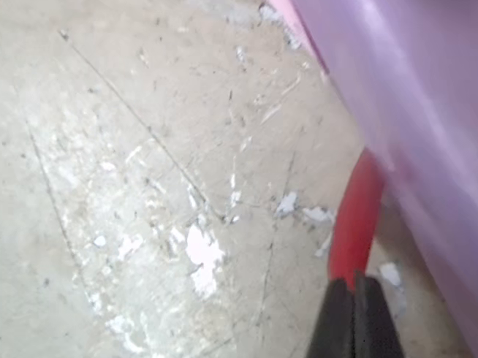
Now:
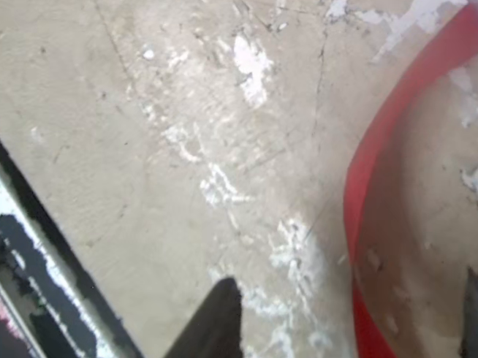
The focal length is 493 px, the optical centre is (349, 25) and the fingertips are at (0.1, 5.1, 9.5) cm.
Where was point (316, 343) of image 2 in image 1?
out of view
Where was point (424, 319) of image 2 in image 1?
out of view
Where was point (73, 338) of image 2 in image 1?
out of view
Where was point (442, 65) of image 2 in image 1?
[376, 261]
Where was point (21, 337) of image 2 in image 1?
out of view
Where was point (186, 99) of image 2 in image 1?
[135, 288]
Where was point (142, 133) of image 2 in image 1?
[86, 323]
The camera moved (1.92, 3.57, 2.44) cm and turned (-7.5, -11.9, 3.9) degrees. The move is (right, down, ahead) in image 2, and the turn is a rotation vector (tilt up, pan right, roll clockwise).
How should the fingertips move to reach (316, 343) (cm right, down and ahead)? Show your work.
Match in image 1: out of view, so can't triangulate
Depth ≈ 12.6 cm
Right of the camera ≈ -0.8 cm
Down from the camera ≈ 7.6 cm
Offset = (right, down, depth) − fingertips = (-0.8, 7.6, 12.6) − (0.1, 5.1, 9.5) = (-0.9, 2.5, 3.1) cm
Between the fingers? no
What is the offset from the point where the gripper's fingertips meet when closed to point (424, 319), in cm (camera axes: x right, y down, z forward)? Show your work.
Match in image 1: out of view, so can't triangulate
Depth ≈ 12.3 cm
Right of the camera ≈ 1.9 cm
Down from the camera ≈ 6.9 cm
Offset = (right, down, depth) − fingertips = (1.9, 6.9, 12.3) − (0.1, 5.1, 9.5) = (1.8, 1.8, 2.8) cm
Between the fingers? no
